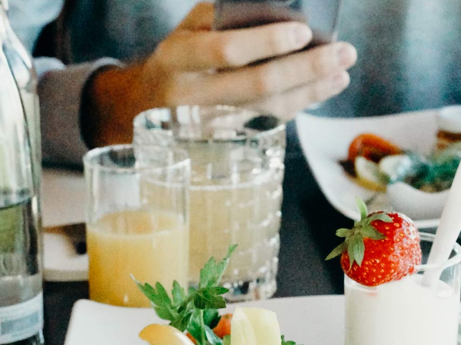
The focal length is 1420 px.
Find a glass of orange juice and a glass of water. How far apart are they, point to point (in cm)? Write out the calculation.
Glass of orange juice: pixel (136, 221), depth ~ 72.6 cm
Glass of water: pixel (228, 189), depth ~ 74.6 cm
Difference in the image plane ~ 4.9 cm
Depth difference = 74.6 - 72.6 = 2.0 cm
Total distance = sqrt(difference in the image plane**2 + depth difference**2) = sqrt(4.9**2 + 2.0**2) = 5.3 cm
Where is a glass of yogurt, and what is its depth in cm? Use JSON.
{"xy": [405, 337], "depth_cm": 60.3}
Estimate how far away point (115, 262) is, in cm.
71.5
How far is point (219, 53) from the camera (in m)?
0.887
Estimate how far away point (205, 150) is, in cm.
74.9
